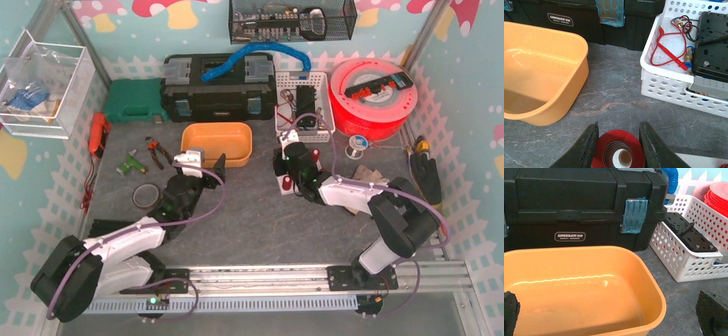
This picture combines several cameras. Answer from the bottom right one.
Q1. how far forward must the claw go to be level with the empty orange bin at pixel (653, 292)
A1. Around 14.9 cm forward.

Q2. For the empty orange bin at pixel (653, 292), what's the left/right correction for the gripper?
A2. Roughly 6.5 cm to the right.

